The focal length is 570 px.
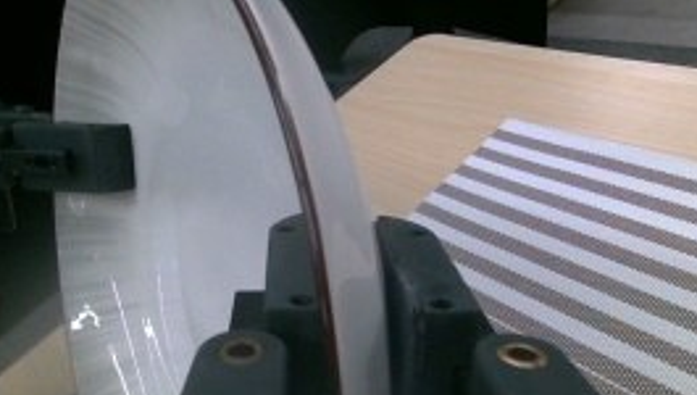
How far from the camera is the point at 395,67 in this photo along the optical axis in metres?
0.577

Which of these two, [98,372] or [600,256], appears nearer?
[98,372]

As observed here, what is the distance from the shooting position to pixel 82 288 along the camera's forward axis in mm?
204

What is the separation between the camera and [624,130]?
413 mm

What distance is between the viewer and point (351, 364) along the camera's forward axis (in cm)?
7.7

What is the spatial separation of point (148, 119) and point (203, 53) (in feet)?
0.145

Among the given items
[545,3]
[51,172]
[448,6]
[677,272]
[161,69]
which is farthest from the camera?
[448,6]

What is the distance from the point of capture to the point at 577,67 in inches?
19.16

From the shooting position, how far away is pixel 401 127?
498 millimetres

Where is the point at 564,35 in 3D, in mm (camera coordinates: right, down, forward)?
(623, -470, 1754)

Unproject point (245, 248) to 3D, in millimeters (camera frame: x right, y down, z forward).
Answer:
(-29, 14, 158)

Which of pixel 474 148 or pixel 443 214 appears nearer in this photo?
pixel 443 214

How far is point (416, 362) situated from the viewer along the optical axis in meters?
0.075

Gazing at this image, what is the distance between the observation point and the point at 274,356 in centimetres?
6.6

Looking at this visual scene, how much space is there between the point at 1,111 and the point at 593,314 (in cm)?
30.0

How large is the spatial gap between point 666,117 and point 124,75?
37.2 cm

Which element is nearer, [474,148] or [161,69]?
[161,69]

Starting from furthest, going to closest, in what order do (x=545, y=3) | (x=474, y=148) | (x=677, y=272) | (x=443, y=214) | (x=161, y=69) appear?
1. (x=545, y=3)
2. (x=474, y=148)
3. (x=443, y=214)
4. (x=677, y=272)
5. (x=161, y=69)

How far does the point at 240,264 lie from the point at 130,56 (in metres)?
0.071

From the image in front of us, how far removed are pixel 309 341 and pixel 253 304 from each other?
0.53 inches

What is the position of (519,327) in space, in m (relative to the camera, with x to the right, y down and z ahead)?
(0.093, 0.072, 0.319)

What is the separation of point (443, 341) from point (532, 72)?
46.5 centimetres

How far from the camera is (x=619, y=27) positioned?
170.3cm
